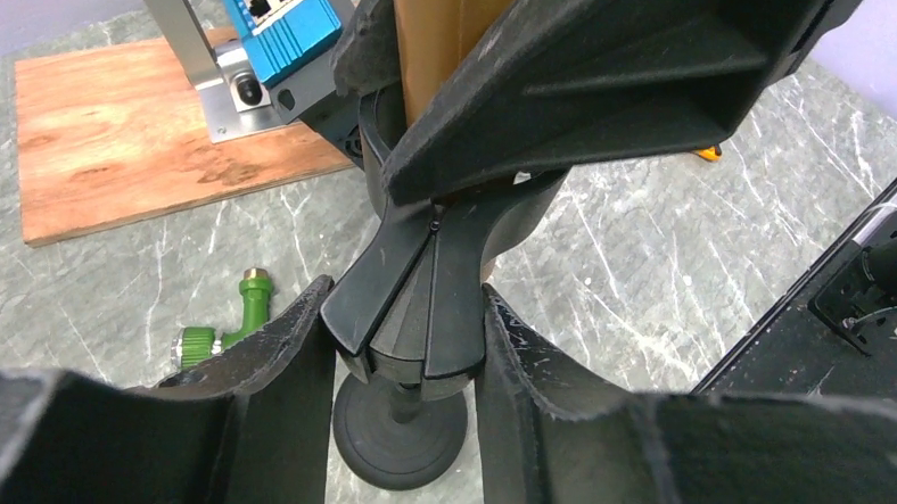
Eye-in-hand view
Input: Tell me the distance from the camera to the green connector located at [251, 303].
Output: 41.6 cm.
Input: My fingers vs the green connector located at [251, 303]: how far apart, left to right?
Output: Left: 15.0 cm.
